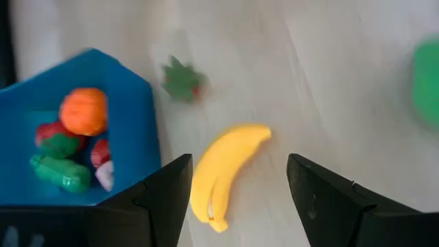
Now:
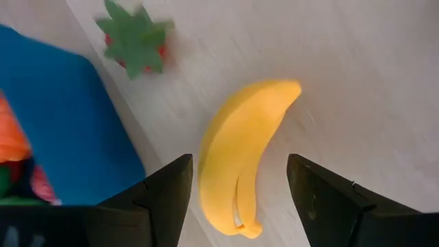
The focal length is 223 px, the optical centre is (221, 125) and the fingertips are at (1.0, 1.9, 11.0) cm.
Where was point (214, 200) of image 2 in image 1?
[197, 194]
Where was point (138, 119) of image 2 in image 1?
[167, 129]
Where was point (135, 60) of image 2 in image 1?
[177, 93]
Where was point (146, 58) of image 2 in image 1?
[183, 93]
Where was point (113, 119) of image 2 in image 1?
[152, 125]
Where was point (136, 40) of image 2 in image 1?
[181, 81]
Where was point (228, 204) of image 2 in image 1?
[205, 199]
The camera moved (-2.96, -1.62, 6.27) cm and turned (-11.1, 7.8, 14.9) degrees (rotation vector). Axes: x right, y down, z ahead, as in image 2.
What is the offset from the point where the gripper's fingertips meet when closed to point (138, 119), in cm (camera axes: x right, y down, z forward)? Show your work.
Match in image 1: (167, 129)
Lens distortion: small
Corrected for the turn = (167, 129) rotated by (11.1, -7.8, -14.9) degrees = (130, 104)
Shift in y = 104 - 119 = -15 px
Pixels from centre = 104 - 125 = -21 px
Depth = (focal length × move down - pixels from centre × move ahead) / shift = (223 × (-1.62) - (-21) × 6.27) / (-15) = (-361.26 - (-131.67)) / (-15) = -229.59 / (-15) = 15.3 cm
Right of the camera = (x - centre x) × depth / focal length = (138 - 221) × 15.3 / 223 = -5.7 cm
Down from the camera = (y - centre y) × depth / focal length = (119 - 125) × 15.3 / 223 = -0.4 cm
Offset = (right, down, depth) - fingertips = (-5.7, -0.4, 15.3) - (1.0, 1.9, 11.0) = (-6.7, -2.3, 4.3) cm
Would closing now pinch that exact spot? no
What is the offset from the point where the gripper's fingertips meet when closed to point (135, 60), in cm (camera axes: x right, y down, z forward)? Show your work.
Match in image 1: (177, 93)
Lens distortion: small
Corrected for the turn = (177, 93) rotated by (11.1, -7.8, -14.9) degrees = (129, 63)
Shift in x = 129 - 135 = -6 px, too small to triangulate
Depth by eye ≈ 11.9 cm
Right of the camera = (x - centre x) × depth / focal length = (135 - 221) × 11.9 / 223 = -4.6 cm
Down from the camera = (y - centre y) × depth / focal length = (60 - 125) × 11.9 / 223 = -3.5 cm
Offset = (right, down, depth) - fingertips = (-4.6, -3.5, 11.9) - (1.0, 1.9, 11.0) = (-5.6, -5.4, 0.9) cm
Would closing now pinch that exact spot? no
